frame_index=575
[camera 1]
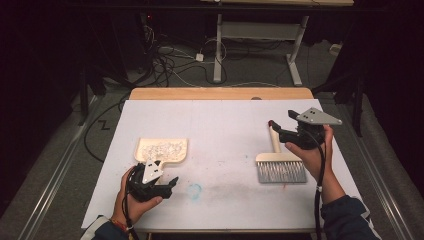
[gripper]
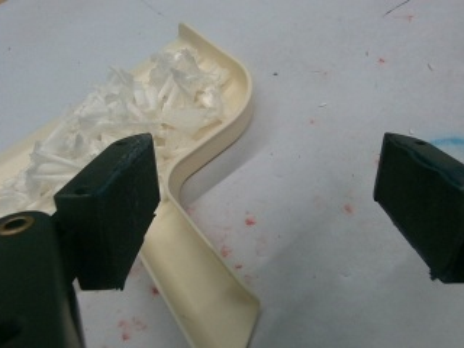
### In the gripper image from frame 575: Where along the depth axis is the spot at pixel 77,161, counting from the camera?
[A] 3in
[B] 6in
[B]

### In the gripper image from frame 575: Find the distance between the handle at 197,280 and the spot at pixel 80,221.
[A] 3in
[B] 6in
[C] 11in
[A]

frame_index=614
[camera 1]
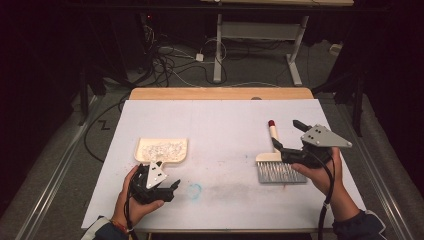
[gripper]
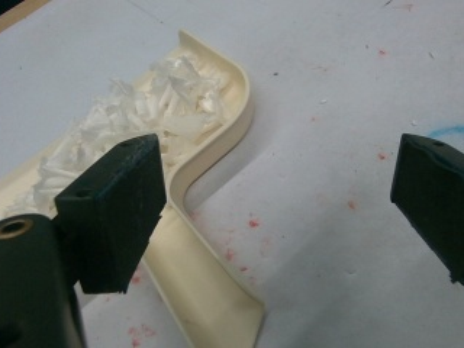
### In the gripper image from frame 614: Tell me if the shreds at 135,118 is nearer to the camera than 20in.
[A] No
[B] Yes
[B]

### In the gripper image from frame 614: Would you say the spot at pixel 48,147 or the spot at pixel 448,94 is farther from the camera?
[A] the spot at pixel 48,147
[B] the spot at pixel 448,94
[A]

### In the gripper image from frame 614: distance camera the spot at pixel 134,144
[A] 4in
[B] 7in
[A]

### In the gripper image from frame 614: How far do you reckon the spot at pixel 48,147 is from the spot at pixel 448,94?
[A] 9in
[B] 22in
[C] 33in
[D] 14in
[A]

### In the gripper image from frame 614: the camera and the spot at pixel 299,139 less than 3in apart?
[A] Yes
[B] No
[B]

